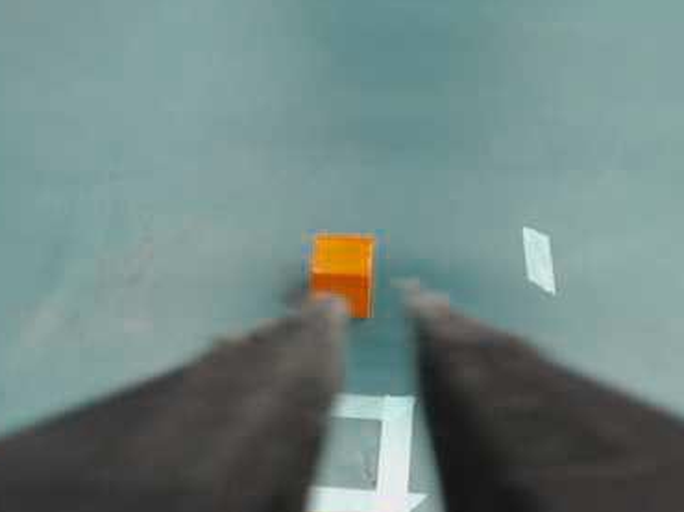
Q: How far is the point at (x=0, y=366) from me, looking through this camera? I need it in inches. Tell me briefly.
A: Maybe 18.6 in.
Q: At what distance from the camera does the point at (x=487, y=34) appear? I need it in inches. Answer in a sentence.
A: I'd estimate 26.9 in.
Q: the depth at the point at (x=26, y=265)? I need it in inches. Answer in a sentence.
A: That's 20.4 in.
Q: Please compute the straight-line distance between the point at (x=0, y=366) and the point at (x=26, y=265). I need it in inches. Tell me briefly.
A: Straight line: 2.4 in.
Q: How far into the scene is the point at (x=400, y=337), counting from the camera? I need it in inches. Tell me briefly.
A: Depth: 19.2 in.
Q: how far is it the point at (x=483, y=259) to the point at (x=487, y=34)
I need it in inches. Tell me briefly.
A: Just about 8.1 in.
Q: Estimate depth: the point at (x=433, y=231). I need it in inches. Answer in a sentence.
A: It's about 21.3 in away.
